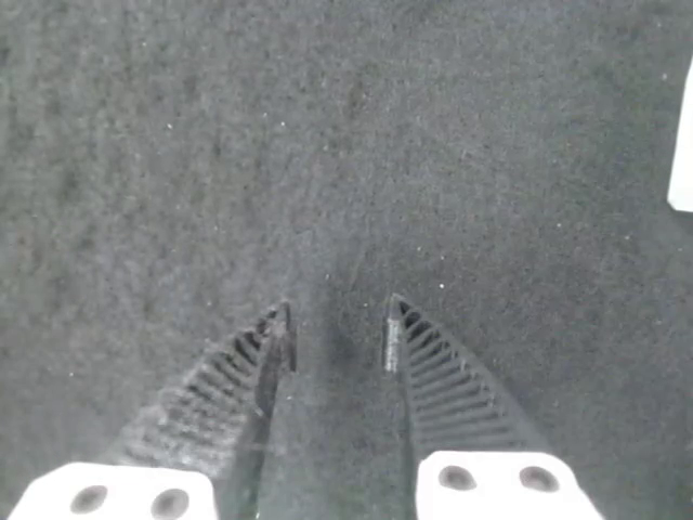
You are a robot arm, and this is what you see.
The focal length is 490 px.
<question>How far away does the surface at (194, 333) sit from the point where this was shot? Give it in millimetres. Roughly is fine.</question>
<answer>138 millimeters</answer>
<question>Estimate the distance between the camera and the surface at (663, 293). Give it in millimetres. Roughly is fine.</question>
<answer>132 millimeters</answer>
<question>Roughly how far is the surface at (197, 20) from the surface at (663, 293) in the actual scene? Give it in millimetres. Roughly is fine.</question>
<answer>147 millimeters</answer>
